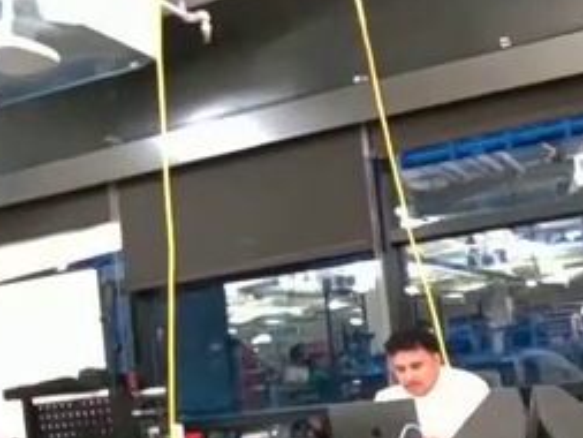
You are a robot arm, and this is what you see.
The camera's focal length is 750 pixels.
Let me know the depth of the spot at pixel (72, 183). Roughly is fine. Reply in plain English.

The camera is separated from the spot at pixel (72, 183) by 3.9 m.

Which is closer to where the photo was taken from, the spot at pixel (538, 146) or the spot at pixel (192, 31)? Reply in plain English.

Depth-wise, of the spot at pixel (538, 146) and the spot at pixel (192, 31), the nearer is the spot at pixel (538, 146).

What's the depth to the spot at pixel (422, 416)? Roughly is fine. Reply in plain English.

From where the picture was taken, the spot at pixel (422, 416) is about 2.2 m away.

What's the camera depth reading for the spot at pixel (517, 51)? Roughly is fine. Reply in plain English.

Relative to the camera, the spot at pixel (517, 51) sits at a depth of 3.0 m.

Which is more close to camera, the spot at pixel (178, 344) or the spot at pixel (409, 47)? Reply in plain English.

Looking at the spot at pixel (178, 344) and the spot at pixel (409, 47), what sits nearer the lens is the spot at pixel (409, 47).

